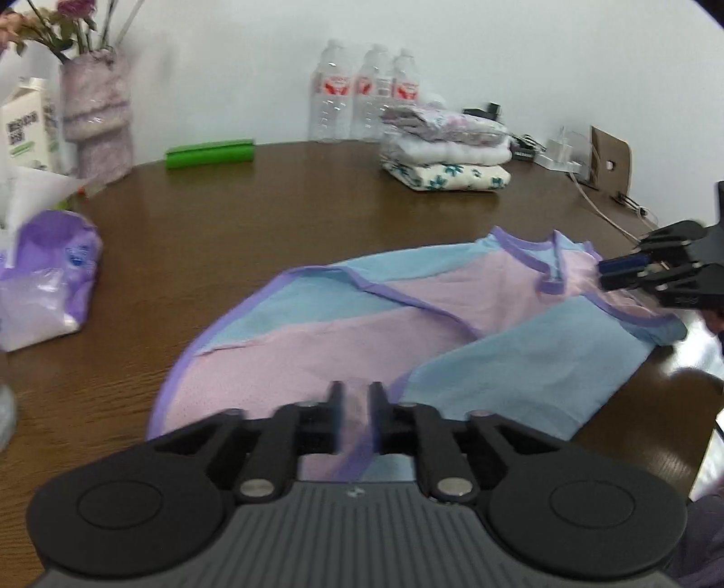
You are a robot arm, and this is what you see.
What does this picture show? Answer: A pink and light blue garment with purple trim is spread on a brown table, with a black gripper in front, another black gripper at the right, and bottles, folded cloths and a vase of flowers towards the back.
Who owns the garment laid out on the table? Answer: I can't tell from the photo who owns it.
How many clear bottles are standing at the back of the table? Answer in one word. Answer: Three
Please identify which of pixel (216,360) and the brown table at (280,217) is nearest the camera. Return JSON. Answer: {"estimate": "pixel (216,360)"}
How far into the scene is the pink-and-blue shirt at (362,325), counting from the camera (mm)? Return JSON. Answer: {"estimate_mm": 240}
